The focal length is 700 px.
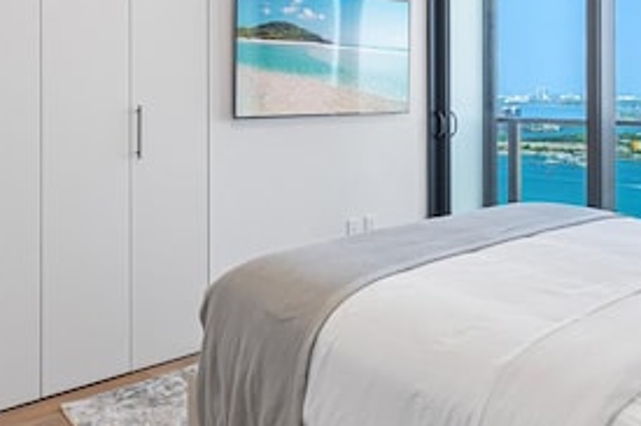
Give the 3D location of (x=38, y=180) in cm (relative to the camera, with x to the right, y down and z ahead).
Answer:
(-117, -15, 305)

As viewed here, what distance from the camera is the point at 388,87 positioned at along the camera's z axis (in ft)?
13.8

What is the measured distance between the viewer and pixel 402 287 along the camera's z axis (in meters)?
1.91

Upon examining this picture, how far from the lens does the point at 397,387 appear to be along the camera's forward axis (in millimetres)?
1601

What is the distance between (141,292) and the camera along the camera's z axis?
3415 mm

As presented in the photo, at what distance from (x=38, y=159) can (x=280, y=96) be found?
1.24 meters

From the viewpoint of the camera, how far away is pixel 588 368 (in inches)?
54.2

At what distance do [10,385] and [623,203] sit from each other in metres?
3.97

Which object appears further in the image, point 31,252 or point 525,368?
point 31,252

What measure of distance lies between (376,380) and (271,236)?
2252mm

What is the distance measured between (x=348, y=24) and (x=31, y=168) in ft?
6.12

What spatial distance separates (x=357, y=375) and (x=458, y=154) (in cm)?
314

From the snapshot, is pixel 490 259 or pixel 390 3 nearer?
pixel 490 259

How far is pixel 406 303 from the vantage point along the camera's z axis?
70.5 inches

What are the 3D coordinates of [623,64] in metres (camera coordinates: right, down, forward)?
(1.82, -0.89, 3.96)

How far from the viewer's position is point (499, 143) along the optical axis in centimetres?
482

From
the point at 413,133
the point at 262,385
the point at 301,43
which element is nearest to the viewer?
the point at 262,385

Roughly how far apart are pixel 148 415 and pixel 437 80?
2640mm

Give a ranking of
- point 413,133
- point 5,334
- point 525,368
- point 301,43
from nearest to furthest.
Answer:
1. point 525,368
2. point 5,334
3. point 301,43
4. point 413,133

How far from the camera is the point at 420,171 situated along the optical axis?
454 centimetres

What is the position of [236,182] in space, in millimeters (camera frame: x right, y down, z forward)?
(-425, -173, 3681)

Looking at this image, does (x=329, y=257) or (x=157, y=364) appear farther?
(x=157, y=364)

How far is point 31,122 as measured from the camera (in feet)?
9.81
